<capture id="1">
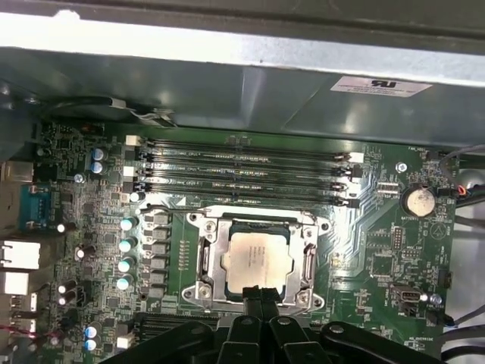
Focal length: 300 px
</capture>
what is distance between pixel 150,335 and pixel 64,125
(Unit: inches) 6.4 inches
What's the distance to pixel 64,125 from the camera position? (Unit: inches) 8.4 inches
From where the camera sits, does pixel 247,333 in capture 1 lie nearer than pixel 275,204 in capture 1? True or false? true
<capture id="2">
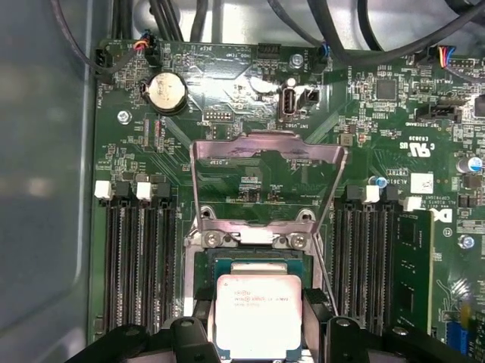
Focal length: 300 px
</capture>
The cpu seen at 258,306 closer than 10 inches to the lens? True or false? true
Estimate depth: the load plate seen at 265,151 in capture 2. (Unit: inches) 6.7 inches
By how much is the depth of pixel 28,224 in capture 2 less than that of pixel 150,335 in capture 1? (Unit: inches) 3.8 inches
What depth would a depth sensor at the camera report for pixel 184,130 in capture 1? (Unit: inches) 8.4 inches
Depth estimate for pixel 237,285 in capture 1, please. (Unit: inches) 8.3 inches
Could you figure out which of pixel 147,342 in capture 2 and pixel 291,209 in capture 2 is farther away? pixel 291,209 in capture 2
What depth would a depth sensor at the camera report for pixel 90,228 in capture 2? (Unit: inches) 6.4 inches
